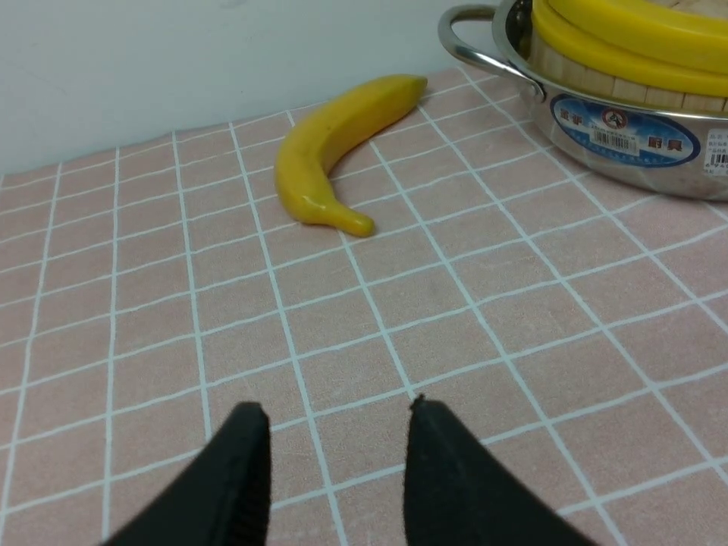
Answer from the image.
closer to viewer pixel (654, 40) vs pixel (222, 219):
pixel (654, 40)
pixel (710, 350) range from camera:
30 cm
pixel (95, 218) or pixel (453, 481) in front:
pixel (453, 481)
